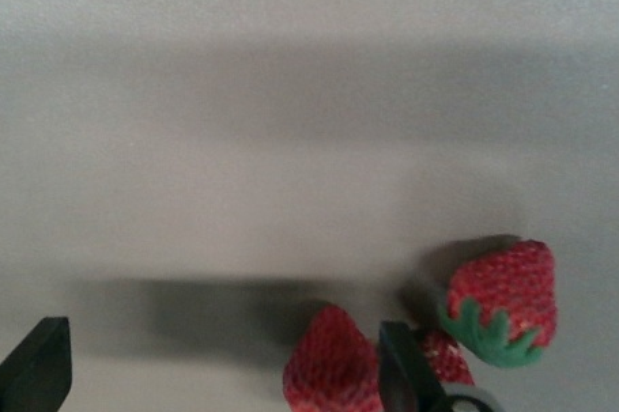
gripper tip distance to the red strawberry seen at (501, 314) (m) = 0.081
